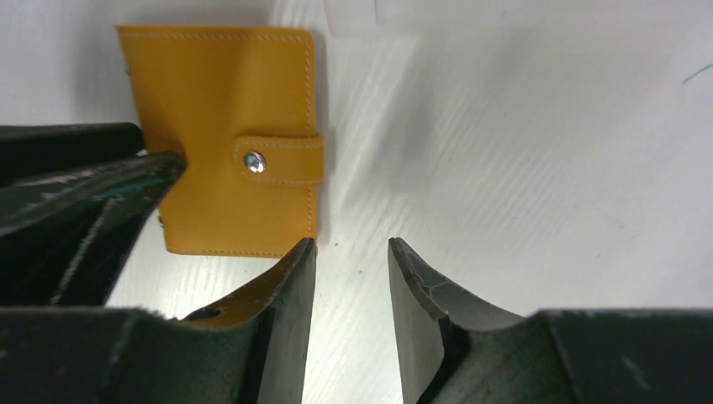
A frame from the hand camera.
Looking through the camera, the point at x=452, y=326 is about 6.1 centimetres away.
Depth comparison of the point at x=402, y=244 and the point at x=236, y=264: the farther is the point at x=236, y=264.
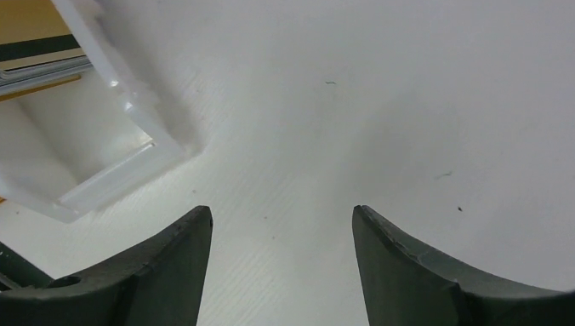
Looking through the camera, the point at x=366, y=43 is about 33.2 centimetres away.
